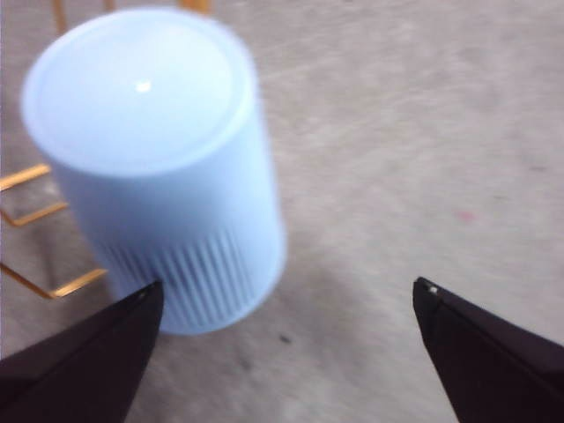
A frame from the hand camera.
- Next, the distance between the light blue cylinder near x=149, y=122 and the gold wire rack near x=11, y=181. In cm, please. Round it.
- 21 cm.
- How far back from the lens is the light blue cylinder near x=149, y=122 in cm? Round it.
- 10 cm.
